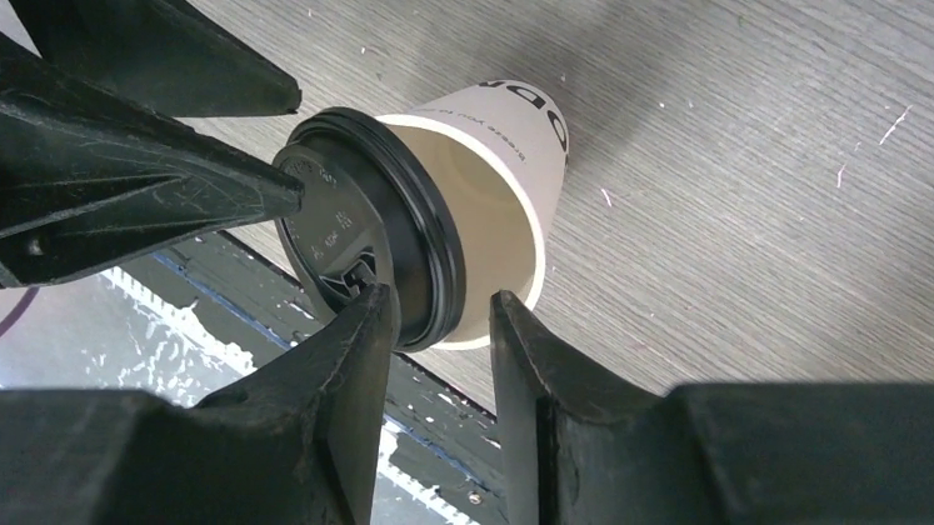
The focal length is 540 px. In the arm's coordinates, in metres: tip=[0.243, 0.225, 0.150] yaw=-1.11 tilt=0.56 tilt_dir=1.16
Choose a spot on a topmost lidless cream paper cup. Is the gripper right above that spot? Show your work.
Topmost lidless cream paper cup: pixel (484, 136)
Going straight down, the gripper lands at: (458, 272)
Offset right in the image: about 0.000 m
Offset up in the image: about 0.036 m
Image right, in the arm's axes = (cos(yaw), sin(yaw)) = (cos(-1.11), sin(-1.11)) = (0.445, -0.896)
Image up, in the arm's axes = (-sin(yaw), cos(yaw)) = (0.896, 0.445)
Move = offset right * image right + offset up * image up = 0.000 * (0.445, -0.896) + 0.036 * (0.896, 0.445) = (0.032, 0.016) m
Target = tip + move = (0.243, 0.225) + (0.032, 0.016) = (0.275, 0.241) m
Length of the move = sqrt(0.032^2 + 0.016^2) = 0.036 m
Lined up (within 0.02 m)? 0.036 >= 0.02, so no
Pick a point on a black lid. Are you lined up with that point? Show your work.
Black lid: pixel (369, 231)
Going straight down, the gripper lands at: (458, 272)
Offset right in the image: about -0.025 m
Offset up in the image: about 0.012 m
Image right, in the arm's axes = (cos(yaw), sin(yaw)) = (cos(-1.11), sin(-1.11)) = (0.445, -0.896)
Image up, in the arm's axes = (-sin(yaw), cos(yaw)) = (0.896, 0.445)
Move = offset right * image right + offset up * image up = -0.025 * (0.445, -0.896) + 0.012 * (0.896, 0.445) = (0.000, 0.028) m
Target = tip + move = (0.243, 0.225) + (0.000, 0.028) = (0.243, 0.253) m
Length of the move = sqrt(0.000^2 + 0.028^2) = 0.028 m
Lined up (within 0.02 m)? 0.028 >= 0.02, so no
